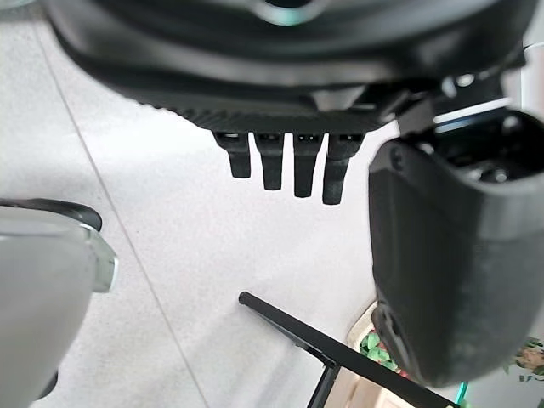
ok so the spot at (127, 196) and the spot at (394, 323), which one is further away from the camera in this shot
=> Of the spot at (127, 196) and the spot at (394, 323), the one farther from the camera is the spot at (127, 196).
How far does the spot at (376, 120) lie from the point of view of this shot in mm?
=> In this image, the depth of the spot at (376, 120) is roughly 69 millimeters.
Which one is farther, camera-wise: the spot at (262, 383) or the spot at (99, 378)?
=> Of the spot at (262, 383) and the spot at (99, 378), the one sitting further away is the spot at (262, 383).
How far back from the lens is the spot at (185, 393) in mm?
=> In this image, the depth of the spot at (185, 393) is roughly 526 millimeters.
